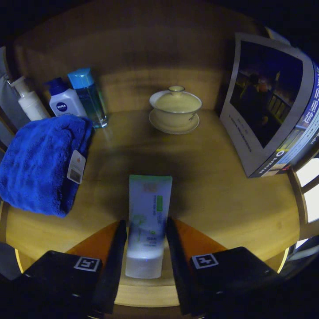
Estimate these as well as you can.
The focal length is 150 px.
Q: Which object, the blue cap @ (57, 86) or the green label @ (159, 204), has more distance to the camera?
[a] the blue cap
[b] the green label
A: a
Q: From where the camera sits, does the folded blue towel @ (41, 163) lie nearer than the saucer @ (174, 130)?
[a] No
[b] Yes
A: b
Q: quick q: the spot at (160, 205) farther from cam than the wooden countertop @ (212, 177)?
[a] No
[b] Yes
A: a
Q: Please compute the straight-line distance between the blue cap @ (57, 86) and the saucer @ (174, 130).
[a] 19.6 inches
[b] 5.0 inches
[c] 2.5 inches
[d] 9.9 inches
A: d
